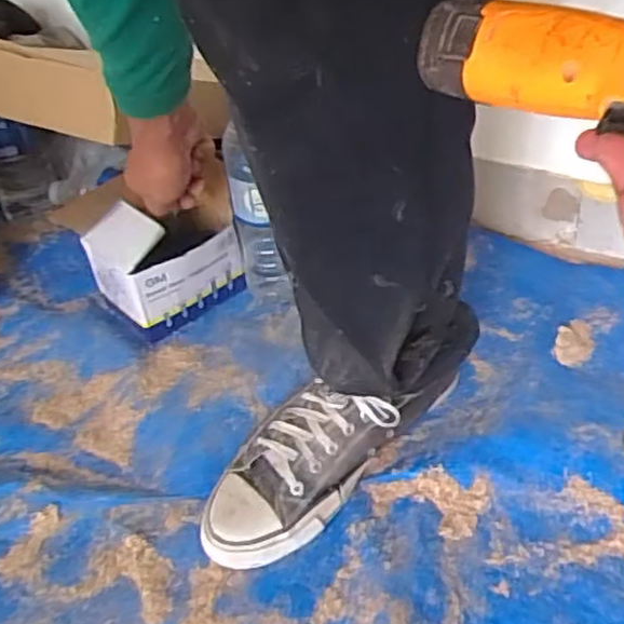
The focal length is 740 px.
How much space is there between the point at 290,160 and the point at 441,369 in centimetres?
24.3

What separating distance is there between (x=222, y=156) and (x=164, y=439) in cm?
28.5

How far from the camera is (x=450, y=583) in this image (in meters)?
0.587

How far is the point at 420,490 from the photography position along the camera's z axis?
2.118ft

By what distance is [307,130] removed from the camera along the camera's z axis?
1.447 feet

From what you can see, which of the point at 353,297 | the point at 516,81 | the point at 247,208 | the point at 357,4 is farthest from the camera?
the point at 247,208

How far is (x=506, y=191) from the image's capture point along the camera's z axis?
2.797 ft

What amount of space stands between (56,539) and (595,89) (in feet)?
1.851

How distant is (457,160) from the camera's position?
1.685 feet

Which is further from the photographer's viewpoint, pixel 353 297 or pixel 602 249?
pixel 602 249

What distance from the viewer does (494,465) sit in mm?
646

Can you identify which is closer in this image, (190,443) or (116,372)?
(190,443)

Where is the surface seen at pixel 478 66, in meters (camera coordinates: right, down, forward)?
(0.079, -0.116, 0.338)

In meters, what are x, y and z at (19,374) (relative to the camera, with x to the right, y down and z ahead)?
(-0.302, 0.062, 0.806)

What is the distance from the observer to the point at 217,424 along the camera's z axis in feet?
2.363

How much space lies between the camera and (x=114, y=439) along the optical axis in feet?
2.400

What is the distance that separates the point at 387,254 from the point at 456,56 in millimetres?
190

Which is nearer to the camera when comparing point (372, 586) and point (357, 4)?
point (357, 4)

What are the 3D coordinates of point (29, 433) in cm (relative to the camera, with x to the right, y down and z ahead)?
(-26.9, 11.4, 74.6)

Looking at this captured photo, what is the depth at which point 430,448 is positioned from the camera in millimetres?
674

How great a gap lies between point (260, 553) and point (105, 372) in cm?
28.1

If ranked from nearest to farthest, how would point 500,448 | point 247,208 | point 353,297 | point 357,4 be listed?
point 357,4
point 353,297
point 500,448
point 247,208

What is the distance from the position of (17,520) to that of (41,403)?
5.46 inches
